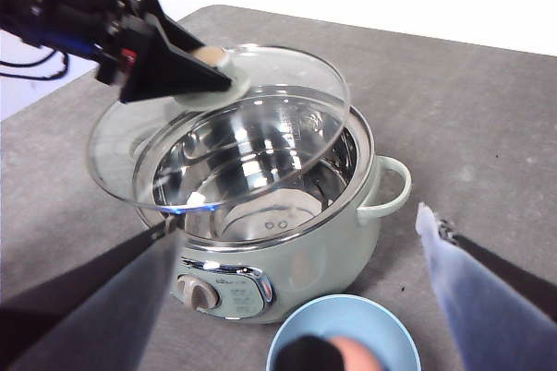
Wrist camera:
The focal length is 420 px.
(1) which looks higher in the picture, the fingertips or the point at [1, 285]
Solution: The fingertips
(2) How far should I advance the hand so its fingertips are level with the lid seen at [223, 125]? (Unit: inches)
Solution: 13.3 in
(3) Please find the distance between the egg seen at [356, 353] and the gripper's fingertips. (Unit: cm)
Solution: 28.9 cm
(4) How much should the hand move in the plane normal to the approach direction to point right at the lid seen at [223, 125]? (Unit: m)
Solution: 0.091 m to the left and 0.076 m down
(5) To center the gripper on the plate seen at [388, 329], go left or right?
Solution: Right
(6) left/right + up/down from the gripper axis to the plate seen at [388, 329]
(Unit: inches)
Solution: 2.9 in to the right and 8.0 in down
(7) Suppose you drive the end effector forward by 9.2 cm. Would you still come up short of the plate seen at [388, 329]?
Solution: Yes
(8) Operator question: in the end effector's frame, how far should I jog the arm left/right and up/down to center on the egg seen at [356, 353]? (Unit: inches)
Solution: 1.9 in to the right and 9.2 in down
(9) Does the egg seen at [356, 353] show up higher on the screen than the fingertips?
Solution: No
